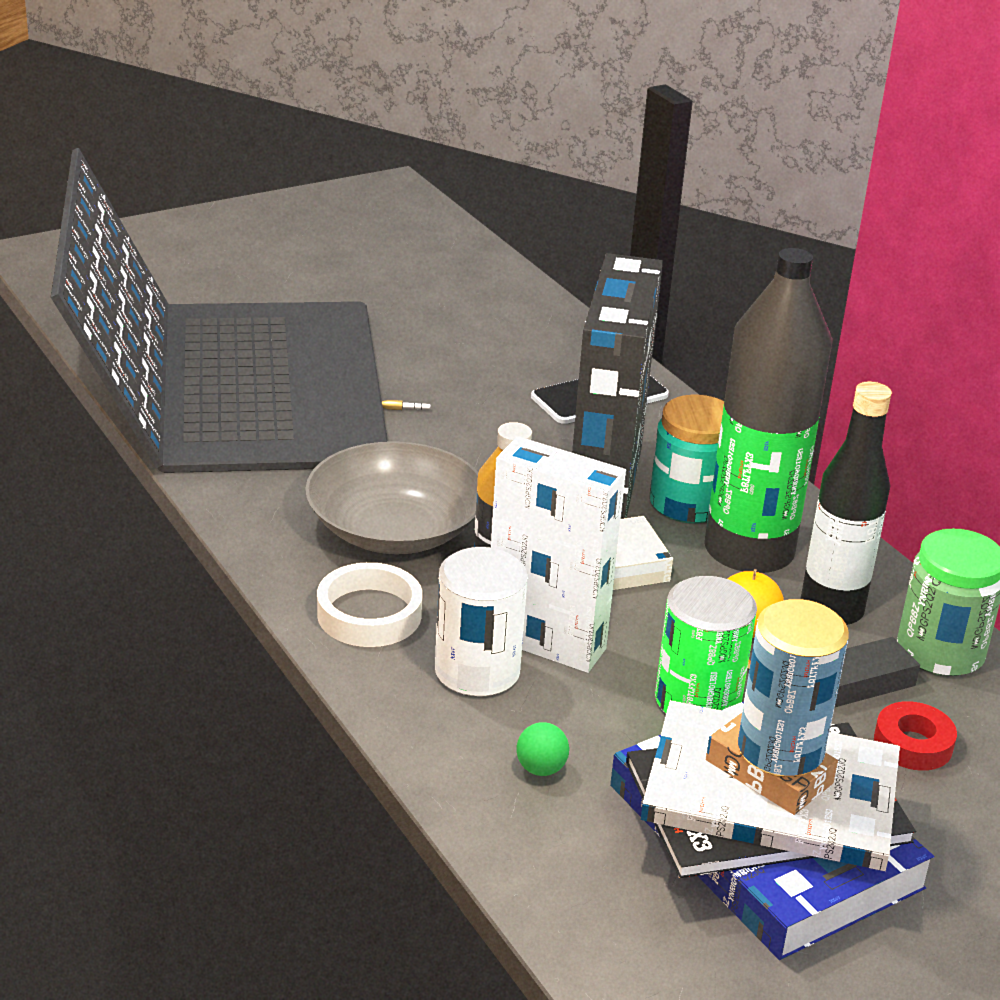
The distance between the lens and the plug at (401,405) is 1.95 meters.
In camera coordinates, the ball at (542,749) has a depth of 1.46 meters.
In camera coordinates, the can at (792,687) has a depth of 1.32 meters.
